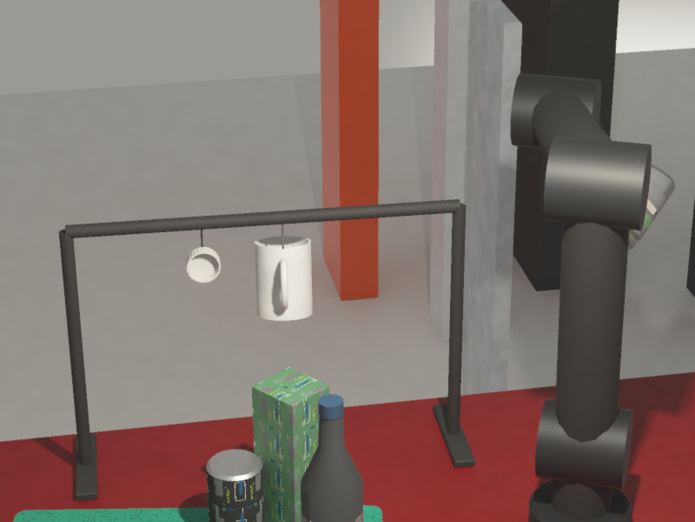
Where along the depth axis is the surface at (665, 156), counting from the camera? (in meters) Tell me briefly.
Answer:
Maybe 5.80 meters.
How far does the surface at (623, 187) sit from the mug located at (283, 277)? (in meters) Answer in a sentence.
Answer:
That's roughly 0.53 meters.
What's the camera's distance to the bottle located at (331, 471)? (in meters) Tell me briefly.
Answer:
1.98 meters from the camera.
Give the 3D distance separating the bottle located at (331, 471) and the surface at (354, 413). (in meters) Tell me briefly.
Answer:
Best guess: 0.54 meters.
Would you say the mug located at (283, 277) sits under 3.9 meters away from the camera? True or false?
Answer:
true
For the log: distance between the surface at (569, 458) and the cap located at (202, 264)? (in meters) Tell me briefly.
Answer:
roughly 0.56 meters
Order the surface at (107, 320) and the cap located at (202, 264) by distance to the camera: which is closest? Answer in a sentence.
Answer:
That's the cap located at (202, 264).
For the log: distance between the box located at (285, 438) and the surface at (570, 155)? (in meters) Tell me briefly.
Answer:
0.53 meters or so.
